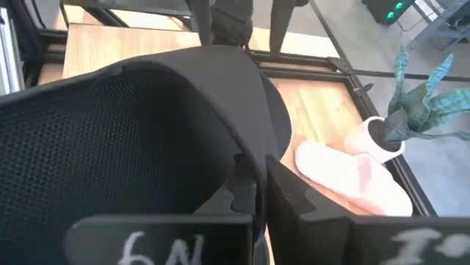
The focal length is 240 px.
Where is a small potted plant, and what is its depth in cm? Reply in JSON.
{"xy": [420, 111], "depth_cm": 39.2}
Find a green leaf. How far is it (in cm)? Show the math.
Position in the image: (402, 58)
Opposite edges: (394, 111), (404, 47)
Size in the image = √((404 - 394)² + (111 - 47)²) = 65 px
True size ≈ 12.1 cm
Distance = focal length · true size / size in the image = 240 · 12.1 / 65 = 44.7 cm
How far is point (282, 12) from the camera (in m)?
0.165
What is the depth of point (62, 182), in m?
0.102
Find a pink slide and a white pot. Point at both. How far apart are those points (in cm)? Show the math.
Pink slide: at (353, 175), depth ≈ 47.2 cm
White pot: at (360, 143), depth ≈ 50.6 cm
Gap across the image ≈ 6.9 cm
Depth gap = 50.6 - 47.2 = 3.4 cm
Straight-line distance = √(gap across the image² + depth gap²) = √(6.9² + 3.4²) = 7.7 cm
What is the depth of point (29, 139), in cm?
9.1
